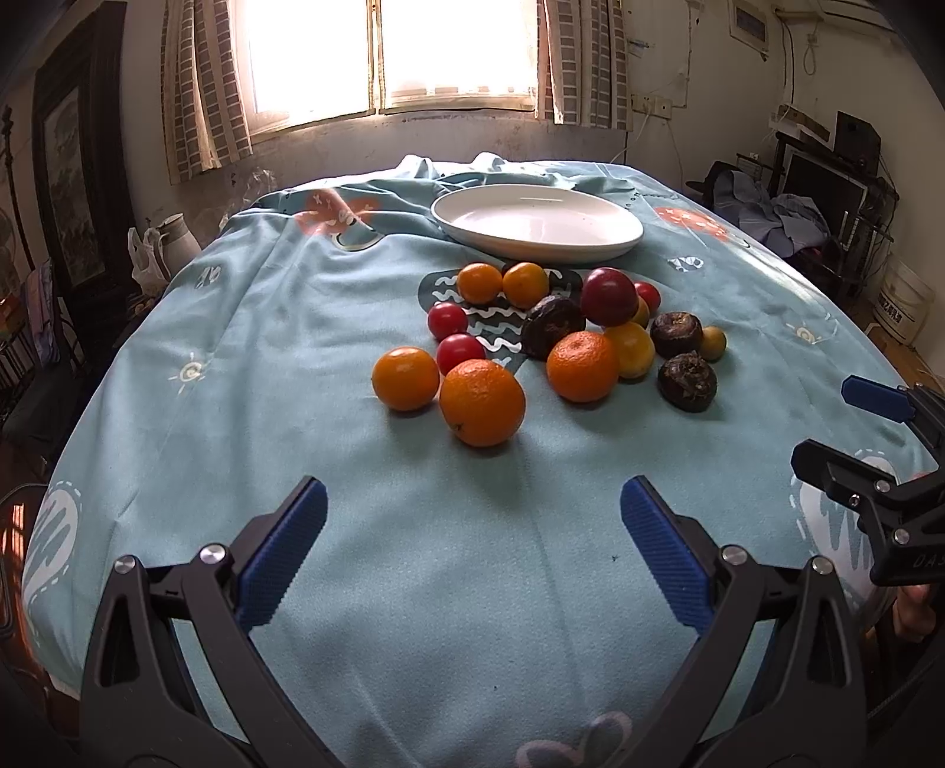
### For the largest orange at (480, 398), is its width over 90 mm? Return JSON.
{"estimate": false}

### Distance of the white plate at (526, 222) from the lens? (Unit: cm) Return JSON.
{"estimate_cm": 43.2}

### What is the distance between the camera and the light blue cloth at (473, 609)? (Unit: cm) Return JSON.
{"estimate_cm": 12.3}

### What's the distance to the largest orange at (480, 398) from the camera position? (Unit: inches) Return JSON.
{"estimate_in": 6.7}

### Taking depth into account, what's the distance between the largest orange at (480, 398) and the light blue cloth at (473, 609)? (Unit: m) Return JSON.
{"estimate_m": 0.096}

